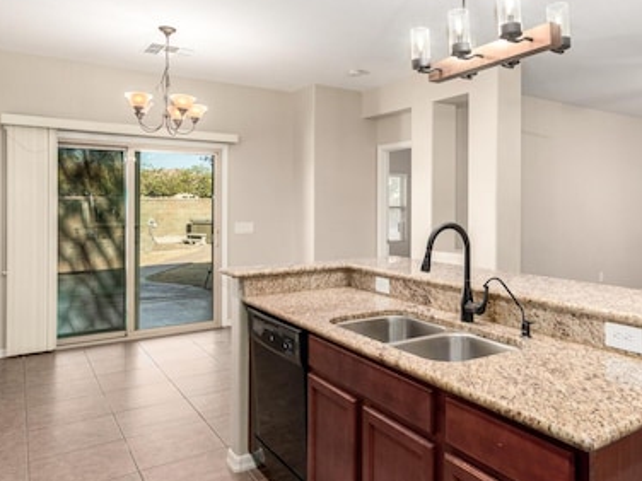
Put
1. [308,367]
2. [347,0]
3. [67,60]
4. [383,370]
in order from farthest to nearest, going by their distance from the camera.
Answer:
1. [67,60]
2. [347,0]
3. [308,367]
4. [383,370]

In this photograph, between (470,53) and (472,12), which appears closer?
(470,53)

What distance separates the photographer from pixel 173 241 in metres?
6.05

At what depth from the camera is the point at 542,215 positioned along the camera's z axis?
21.0 feet

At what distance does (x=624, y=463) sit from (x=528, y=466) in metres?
0.23

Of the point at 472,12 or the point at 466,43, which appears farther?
the point at 472,12

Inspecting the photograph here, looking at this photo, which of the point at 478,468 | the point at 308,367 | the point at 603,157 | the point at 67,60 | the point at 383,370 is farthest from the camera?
the point at 603,157

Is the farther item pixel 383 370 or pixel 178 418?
pixel 178 418

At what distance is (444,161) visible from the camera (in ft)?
17.6

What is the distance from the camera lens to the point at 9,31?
448 centimetres

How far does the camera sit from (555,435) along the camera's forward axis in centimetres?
118

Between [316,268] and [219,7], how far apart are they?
2.01m

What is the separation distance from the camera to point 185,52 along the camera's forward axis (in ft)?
15.9

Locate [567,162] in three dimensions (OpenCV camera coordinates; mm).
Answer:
(3342, -1049, 6600)

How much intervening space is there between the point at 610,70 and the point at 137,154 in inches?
197

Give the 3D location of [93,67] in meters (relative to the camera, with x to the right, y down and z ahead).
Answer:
(-2.21, -1.72, 5.41)

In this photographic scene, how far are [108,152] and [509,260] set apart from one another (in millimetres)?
4165

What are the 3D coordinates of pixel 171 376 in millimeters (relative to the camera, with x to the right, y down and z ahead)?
(-1190, 1098, 4610)

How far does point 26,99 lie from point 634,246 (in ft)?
26.1

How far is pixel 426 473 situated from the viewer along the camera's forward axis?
1.62m

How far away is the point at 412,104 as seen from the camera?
17.9ft

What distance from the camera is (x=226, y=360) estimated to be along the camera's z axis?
195 inches

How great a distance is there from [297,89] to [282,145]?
70cm
